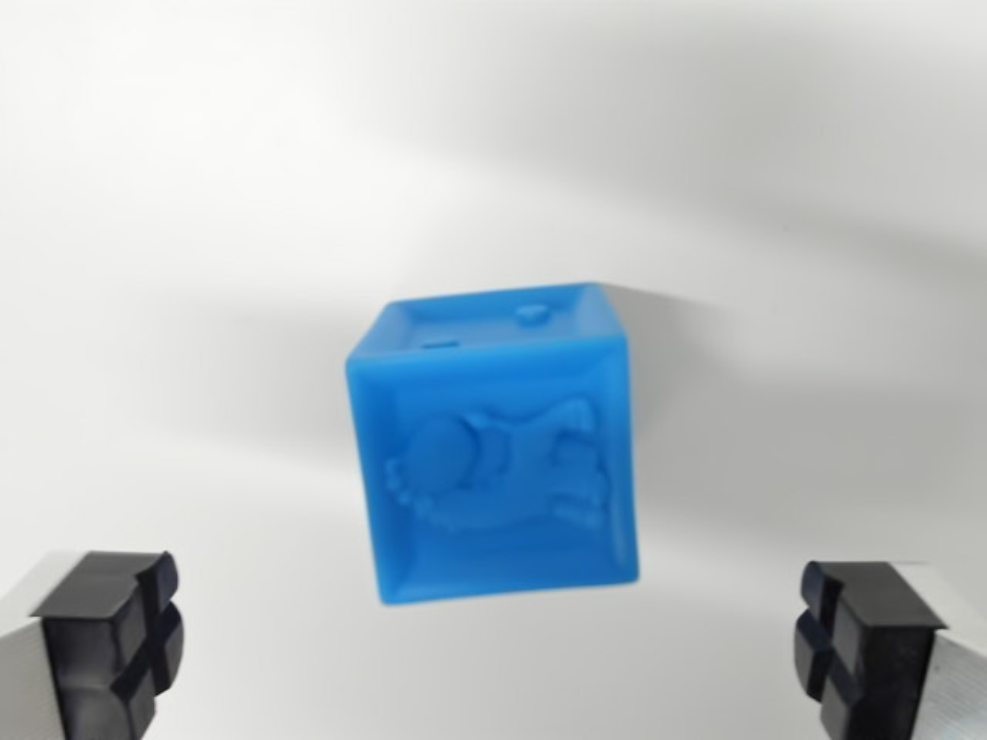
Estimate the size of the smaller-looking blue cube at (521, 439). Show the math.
Real size ≈ 5.1 cm
Edge pixels: (360, 454), (629, 430)
Apparent size = √((629 − 360)² + (454 − 430)²) = 270 px
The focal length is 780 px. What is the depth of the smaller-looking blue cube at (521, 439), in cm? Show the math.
Distance = focal length × real size / apparent size = 780 × 5.1 / 270 = 14.7 cm
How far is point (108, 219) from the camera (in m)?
0.189
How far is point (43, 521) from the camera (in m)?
0.211
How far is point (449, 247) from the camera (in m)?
0.190
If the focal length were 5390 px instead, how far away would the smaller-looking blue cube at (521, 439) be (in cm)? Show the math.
Distance = focal length × real size / apparent size = 5390 × 5.1 / 270 = 101.8 cm
